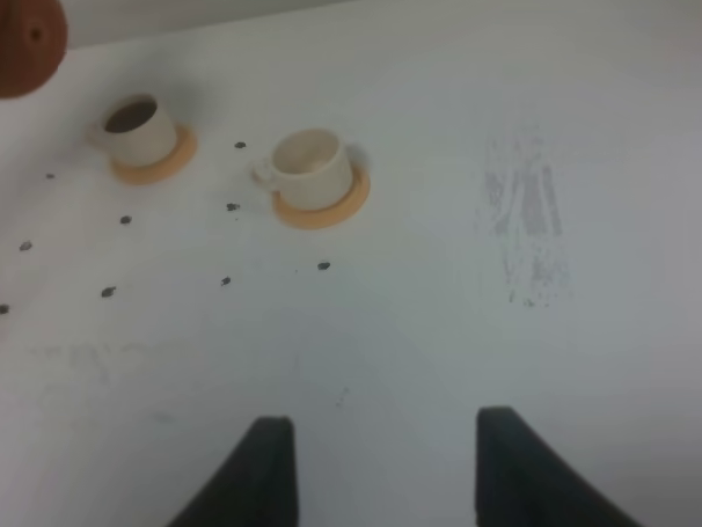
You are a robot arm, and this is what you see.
how much further is the surface at x=477, y=29 than the surface at x=533, y=416 from the cam
A) 24.8cm
B) 52.3cm
A
Of the surface at x=696, y=240 and the surface at x=203, y=36, which one is farther from the camera?
A) the surface at x=203, y=36
B) the surface at x=696, y=240
A
Can you estimate how far the surface at x=638, y=374 is from the surface at x=178, y=348?
A) 19.7cm
B) 27.9cm
B
Estimate depth: the surface at x=638, y=374.
A) 65.3cm
B) 37.7cm
B
How far is the surface at x=178, y=348 from where the picture was taken?
A) 45.8cm
B) 31.4cm
A
For the log: distance between the surface at x=630, y=180 and the surface at x=533, y=416?
A) 33.3cm
B) 18.9cm
C) 10.8cm
D) 58.7cm
B
How far away from the viewer does the surface at x=630, y=180 sit?
A) 46.9cm
B) 84.7cm
A
Straight-line distance, the surface at x=696, y=240 to the surface at x=477, y=29?
A) 63.0cm
B) 13.5cm
C) 29.1cm
C
